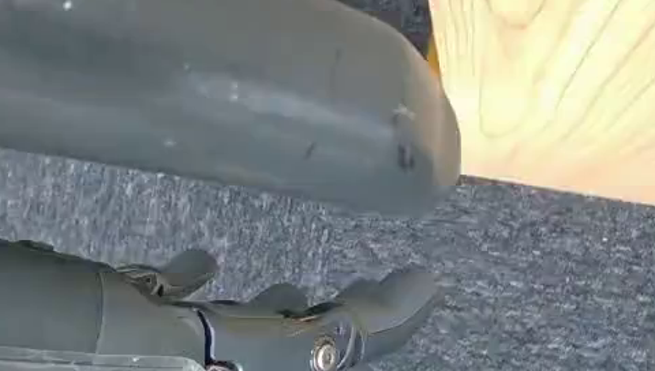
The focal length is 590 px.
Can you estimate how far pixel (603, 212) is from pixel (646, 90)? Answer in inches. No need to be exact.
Roughly 17 in.
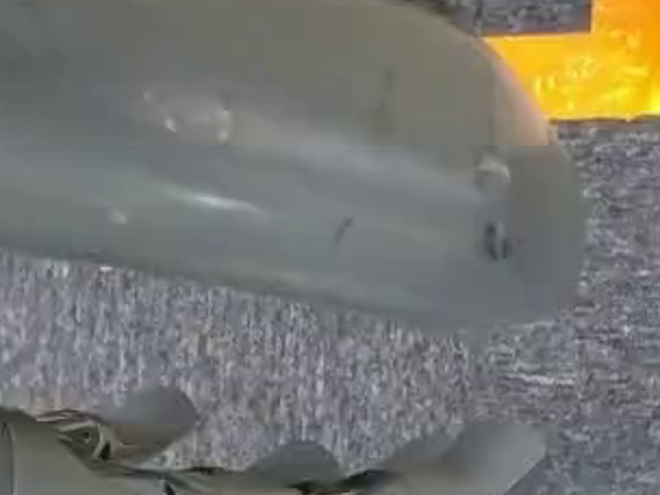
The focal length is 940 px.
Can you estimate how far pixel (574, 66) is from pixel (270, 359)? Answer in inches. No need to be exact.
Roughly 12 in.
